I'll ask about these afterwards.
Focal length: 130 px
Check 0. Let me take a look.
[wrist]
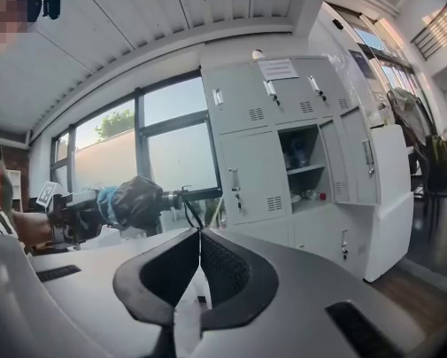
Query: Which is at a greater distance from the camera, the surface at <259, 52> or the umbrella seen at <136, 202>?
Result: The surface at <259, 52>.
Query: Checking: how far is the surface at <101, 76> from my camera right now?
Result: 3.2 feet.
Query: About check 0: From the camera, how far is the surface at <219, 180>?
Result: 4.4 feet.
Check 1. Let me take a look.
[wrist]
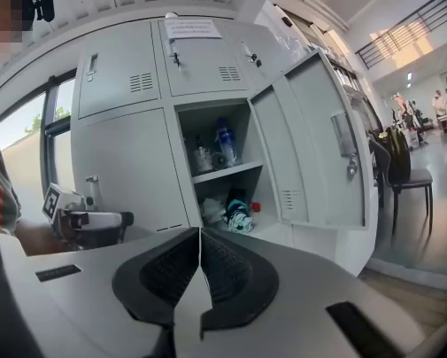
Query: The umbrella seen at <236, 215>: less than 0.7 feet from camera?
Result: No.
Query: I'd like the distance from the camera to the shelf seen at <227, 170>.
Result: 1.4 feet.
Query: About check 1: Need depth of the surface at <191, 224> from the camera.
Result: 1.1 feet.
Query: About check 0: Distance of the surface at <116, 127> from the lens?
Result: 4.6 feet.
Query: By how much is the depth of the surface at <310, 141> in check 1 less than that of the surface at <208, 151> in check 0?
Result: 3.5 feet.
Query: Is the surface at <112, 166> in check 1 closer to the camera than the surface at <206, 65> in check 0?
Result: Yes.
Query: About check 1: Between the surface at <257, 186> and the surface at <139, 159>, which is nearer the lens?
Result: The surface at <139, 159>.
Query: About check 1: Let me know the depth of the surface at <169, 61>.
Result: 1.0 feet.
